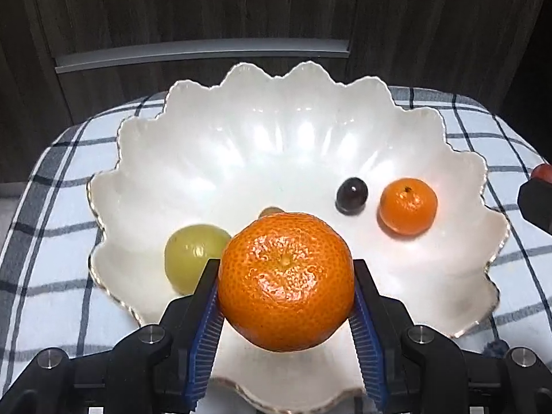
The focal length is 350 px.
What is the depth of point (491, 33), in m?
0.622
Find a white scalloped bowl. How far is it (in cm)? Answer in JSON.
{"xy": [266, 133], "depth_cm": 32.3}
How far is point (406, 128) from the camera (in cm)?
30.0
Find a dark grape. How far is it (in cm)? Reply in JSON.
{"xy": [352, 195], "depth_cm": 27.3}
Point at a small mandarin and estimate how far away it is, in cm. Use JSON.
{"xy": [406, 206], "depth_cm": 25.2}
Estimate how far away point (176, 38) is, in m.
0.582
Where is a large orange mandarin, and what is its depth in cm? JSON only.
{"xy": [288, 282], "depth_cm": 9.1}
